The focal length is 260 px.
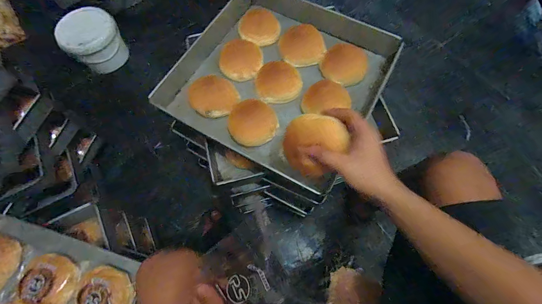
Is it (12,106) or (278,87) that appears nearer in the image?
(278,87)

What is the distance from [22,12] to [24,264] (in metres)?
1.188

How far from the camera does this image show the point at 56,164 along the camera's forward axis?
0.783 m

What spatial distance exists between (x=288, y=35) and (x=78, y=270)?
0.660 metres

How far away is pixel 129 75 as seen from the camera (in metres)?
1.213

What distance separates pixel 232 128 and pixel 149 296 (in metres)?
0.321

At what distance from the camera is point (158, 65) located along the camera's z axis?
1281 mm

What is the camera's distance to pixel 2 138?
63.8cm

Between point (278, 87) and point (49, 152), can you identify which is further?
point (49, 152)

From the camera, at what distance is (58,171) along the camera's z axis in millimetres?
782

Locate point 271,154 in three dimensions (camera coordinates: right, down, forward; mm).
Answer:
(1, 5, 549)

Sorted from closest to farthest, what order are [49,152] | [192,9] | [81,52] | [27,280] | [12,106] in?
1. [27,280]
2. [12,106]
3. [49,152]
4. [81,52]
5. [192,9]

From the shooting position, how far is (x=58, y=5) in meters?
1.187

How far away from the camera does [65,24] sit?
1.057 m

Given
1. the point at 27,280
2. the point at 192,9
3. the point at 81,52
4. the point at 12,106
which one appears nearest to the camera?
the point at 27,280

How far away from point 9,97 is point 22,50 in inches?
26.17

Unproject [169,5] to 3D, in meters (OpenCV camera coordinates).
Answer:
(-0.515, -0.747, 1.316)

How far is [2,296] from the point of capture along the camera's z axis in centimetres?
48.9

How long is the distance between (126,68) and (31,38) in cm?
39.4

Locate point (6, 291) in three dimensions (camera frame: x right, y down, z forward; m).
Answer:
(-0.503, 0.266, 0.492)

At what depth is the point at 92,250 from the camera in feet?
1.634

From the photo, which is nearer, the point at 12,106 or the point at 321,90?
the point at 321,90

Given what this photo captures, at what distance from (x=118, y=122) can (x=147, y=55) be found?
36.2cm
